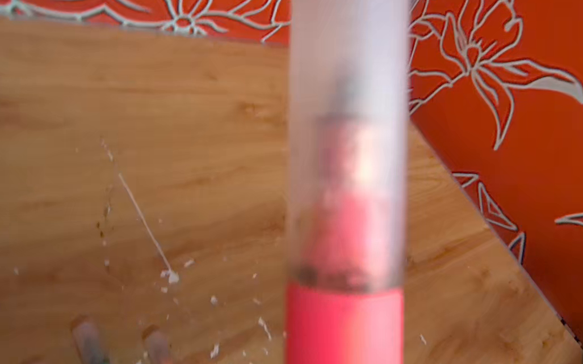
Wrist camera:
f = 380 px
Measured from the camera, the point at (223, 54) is 63 centimeters away.
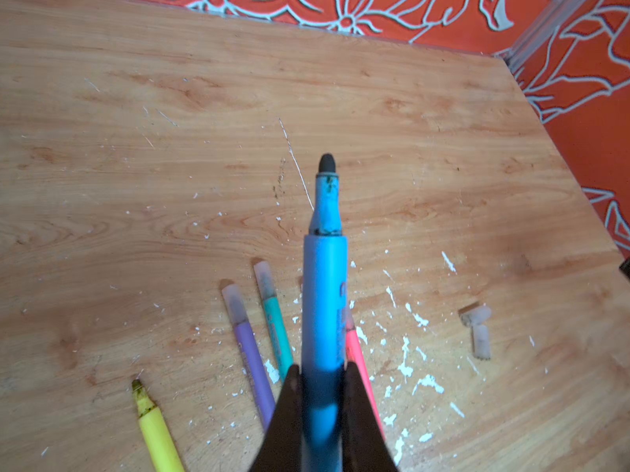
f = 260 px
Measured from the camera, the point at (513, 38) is 60 centimeters away.
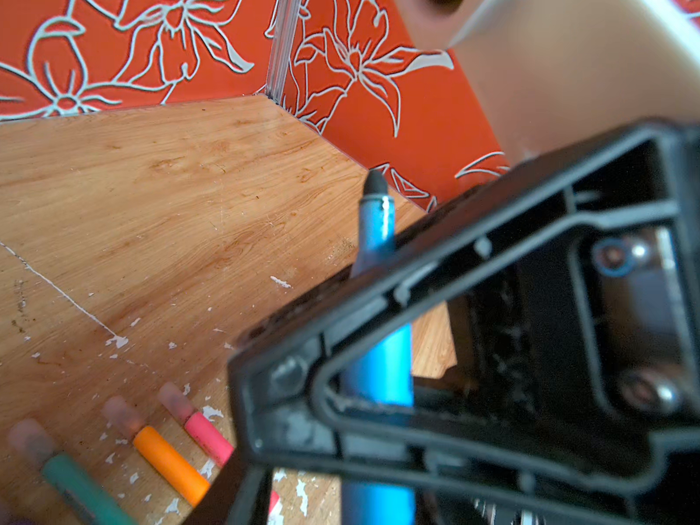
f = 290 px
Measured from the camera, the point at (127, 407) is 23 centimeters away.
